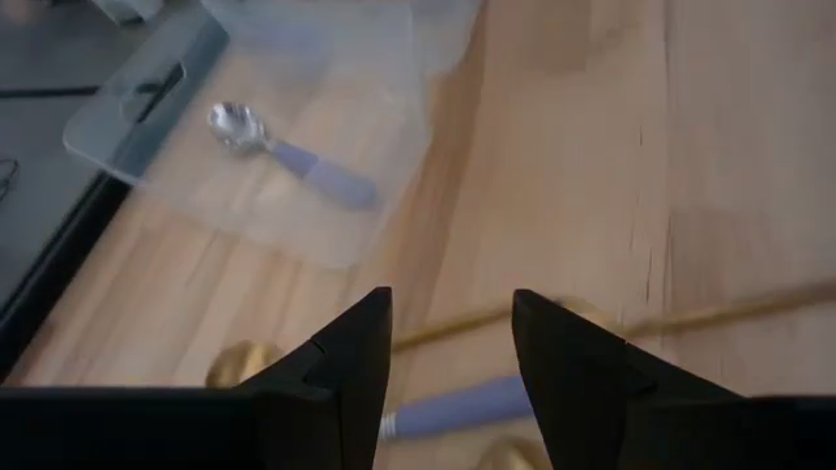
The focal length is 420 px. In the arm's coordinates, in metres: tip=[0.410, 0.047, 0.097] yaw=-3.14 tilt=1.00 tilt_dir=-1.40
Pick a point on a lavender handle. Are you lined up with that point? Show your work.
Lavender handle: pixel (491, 402)
Going straight down, the gripper lands at: (501, 406)
Gap right in the picture ≈ -0.004 m
Gap up in the picture ≈ 0.002 m
Picture right, in the arm's axes = (cos(yaw), sin(yaw)) = (cos(-3.14), sin(-3.14)) = (-1.000, -0.002)
Picture up, in the arm's axes = (-sin(yaw), cos(yaw)) = (0.002, -1.000)
Move = gap right × picture right + gap up × picture up = -0.004 × (-1.000, -0.002) + 0.002 × (0.002, -1.000) = (0.004, -0.002) m
New position = tip + move = (0.410, 0.047) + (0.004, -0.002) = (0.414, 0.045) m
Length of the move = √(0.004² + (-0.002)²) = 0.004 m
Lined up (within 0.02 m)? 0.004 < 0.02, so yes
